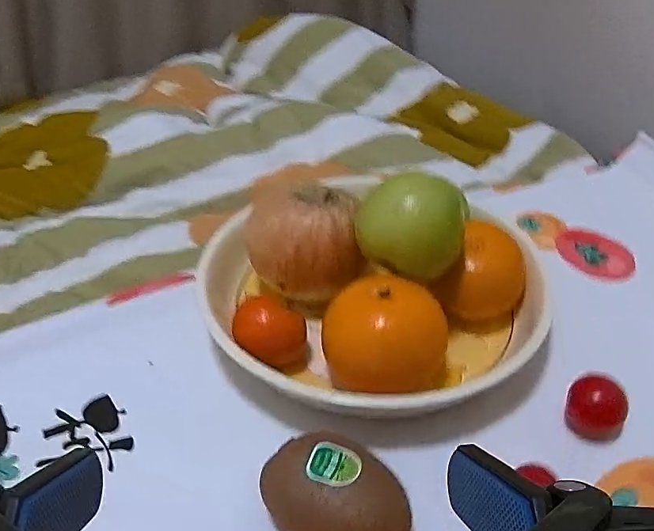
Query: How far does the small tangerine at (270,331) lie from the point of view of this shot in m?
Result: 0.29
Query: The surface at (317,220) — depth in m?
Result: 0.31
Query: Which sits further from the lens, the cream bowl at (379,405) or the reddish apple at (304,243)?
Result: reddish apple
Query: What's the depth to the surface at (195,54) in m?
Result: 1.34
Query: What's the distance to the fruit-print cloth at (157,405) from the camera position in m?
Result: 0.29
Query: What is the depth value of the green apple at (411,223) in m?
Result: 0.28
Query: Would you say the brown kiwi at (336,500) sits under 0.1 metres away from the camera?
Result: No.
